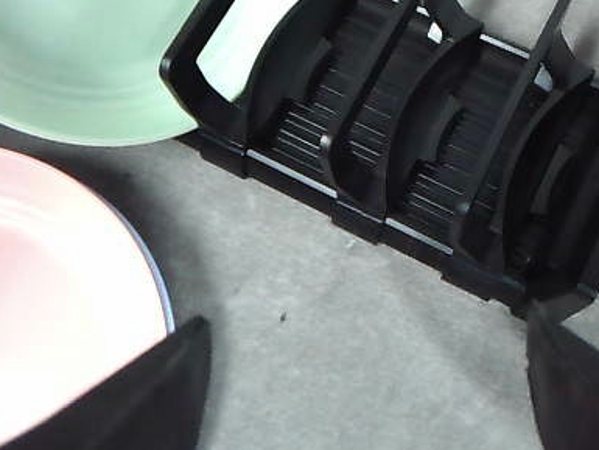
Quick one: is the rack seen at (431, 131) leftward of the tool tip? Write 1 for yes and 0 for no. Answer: 0
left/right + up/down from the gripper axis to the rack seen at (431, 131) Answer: 30 mm right; 28 mm down
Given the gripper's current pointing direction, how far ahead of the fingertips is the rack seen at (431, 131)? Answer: ~201 mm
